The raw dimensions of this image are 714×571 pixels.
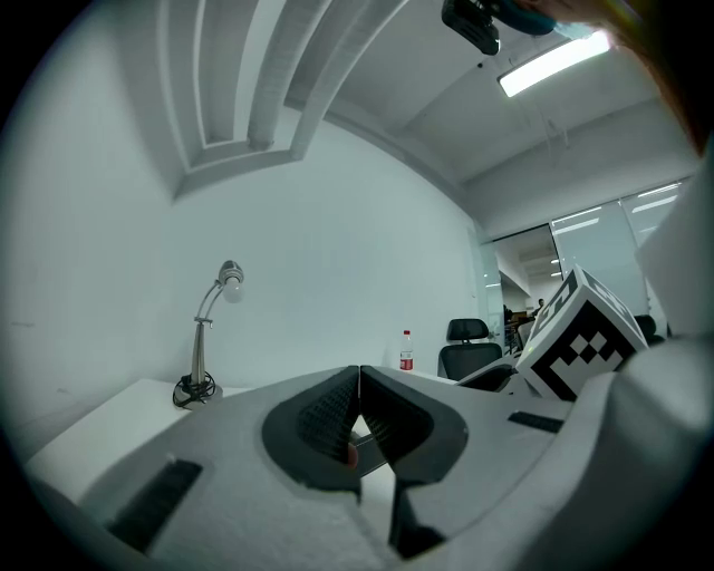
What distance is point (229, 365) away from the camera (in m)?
0.496

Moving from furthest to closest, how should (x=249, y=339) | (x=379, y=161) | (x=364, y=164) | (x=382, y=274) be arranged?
(x=379, y=161), (x=364, y=164), (x=382, y=274), (x=249, y=339)

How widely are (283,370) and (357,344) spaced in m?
0.354

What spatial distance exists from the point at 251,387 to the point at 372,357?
561 mm

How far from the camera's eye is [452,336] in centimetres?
119.1

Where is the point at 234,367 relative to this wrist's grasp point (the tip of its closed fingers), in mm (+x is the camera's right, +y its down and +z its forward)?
(-462, 254, 396)

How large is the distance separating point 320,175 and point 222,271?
2.600ft

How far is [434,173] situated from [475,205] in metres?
1.123

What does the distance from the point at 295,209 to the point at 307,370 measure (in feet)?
2.411

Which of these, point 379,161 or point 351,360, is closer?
point 351,360

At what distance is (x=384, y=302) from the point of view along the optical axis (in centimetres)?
91.2

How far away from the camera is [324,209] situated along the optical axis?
0.820m

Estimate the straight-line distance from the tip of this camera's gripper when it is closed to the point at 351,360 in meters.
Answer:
0.715

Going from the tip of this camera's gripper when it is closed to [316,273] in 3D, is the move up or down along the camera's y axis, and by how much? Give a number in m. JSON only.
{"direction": "up", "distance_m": 0.102}

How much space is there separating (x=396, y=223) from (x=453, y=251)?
754 millimetres

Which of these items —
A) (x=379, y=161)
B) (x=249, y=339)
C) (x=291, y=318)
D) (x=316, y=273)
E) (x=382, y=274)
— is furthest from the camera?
(x=379, y=161)

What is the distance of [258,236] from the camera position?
0.634 metres

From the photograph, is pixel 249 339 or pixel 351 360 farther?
pixel 351 360

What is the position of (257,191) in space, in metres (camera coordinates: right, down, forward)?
(-0.464, -0.434, 0.654)

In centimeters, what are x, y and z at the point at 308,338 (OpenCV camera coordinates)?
(-20.5, 22.6, 67.3)

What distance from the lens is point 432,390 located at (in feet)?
0.221

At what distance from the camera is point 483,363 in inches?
42.47

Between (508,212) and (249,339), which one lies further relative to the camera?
(508,212)

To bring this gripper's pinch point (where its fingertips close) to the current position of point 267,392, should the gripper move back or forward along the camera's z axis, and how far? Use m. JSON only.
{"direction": "back", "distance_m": 0.045}

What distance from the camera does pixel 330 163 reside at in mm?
899

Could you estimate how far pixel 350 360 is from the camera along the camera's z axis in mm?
753

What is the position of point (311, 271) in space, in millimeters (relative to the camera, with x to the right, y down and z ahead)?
(-203, -58, 732)
